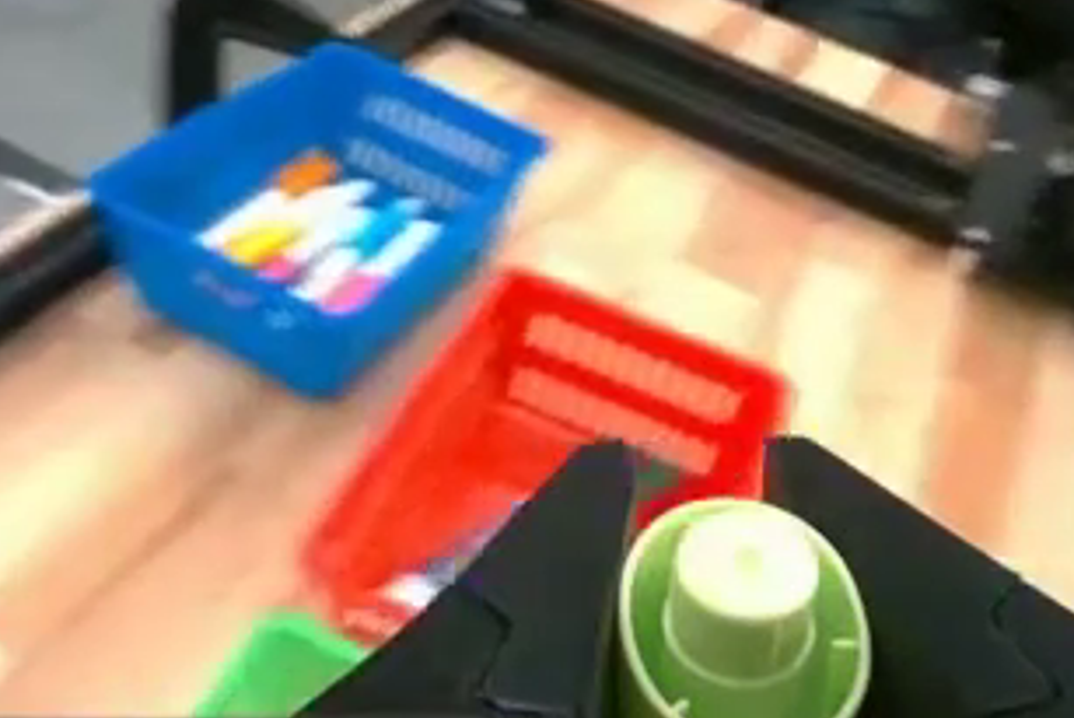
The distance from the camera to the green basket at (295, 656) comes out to 284 mm.
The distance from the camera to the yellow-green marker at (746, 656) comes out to 70 mm.
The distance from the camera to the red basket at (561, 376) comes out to 423 mm.
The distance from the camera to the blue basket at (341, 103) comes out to 506 mm.
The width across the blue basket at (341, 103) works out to 123 mm.
